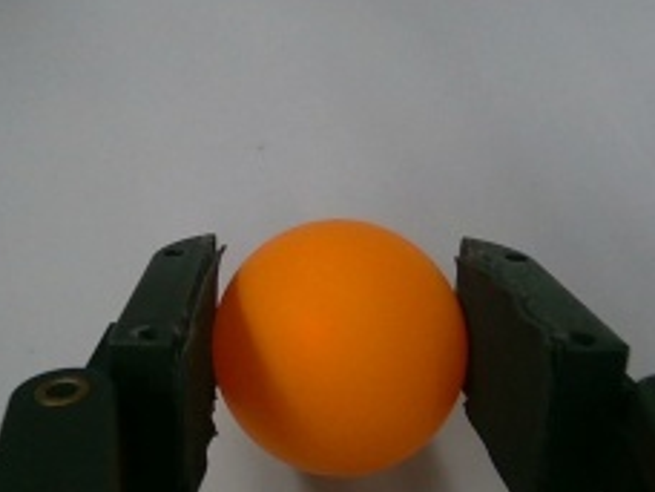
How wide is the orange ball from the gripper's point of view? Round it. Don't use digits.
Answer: three centimetres
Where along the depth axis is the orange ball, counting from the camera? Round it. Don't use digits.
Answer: seven centimetres
